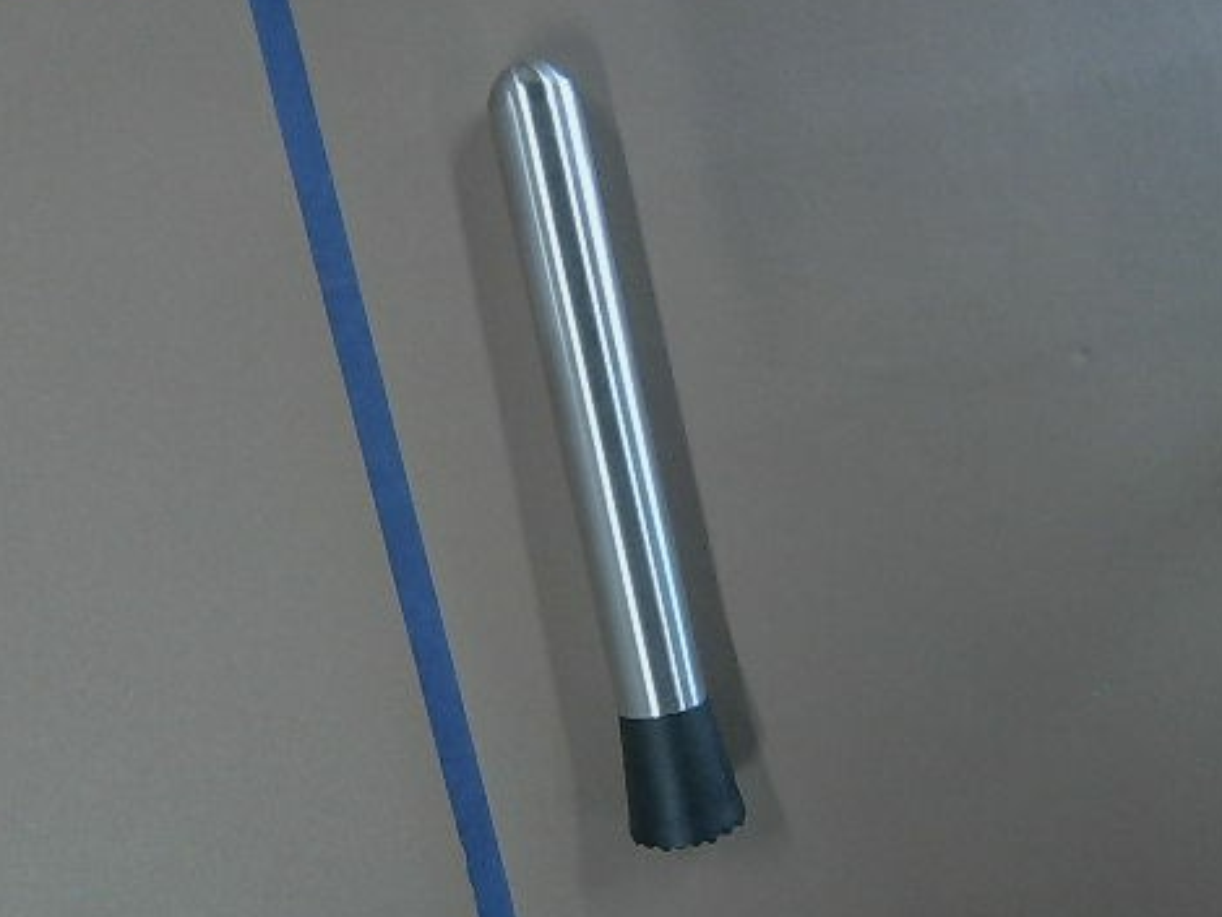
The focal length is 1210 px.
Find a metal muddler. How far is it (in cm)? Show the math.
Location: (678, 777)
Opposite edges: (539, 63), (692, 843)
Apparent span = sqrt((692 - 539)^2 + (843 - 63)^2) = 795 px
Actual span: about 20.6 cm
Depth = focal length * actual span / apparent span = 1210 * 20.6 / 795 = 31.4 cm
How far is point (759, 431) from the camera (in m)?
0.34
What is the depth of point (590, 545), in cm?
32.3
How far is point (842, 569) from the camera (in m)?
0.35
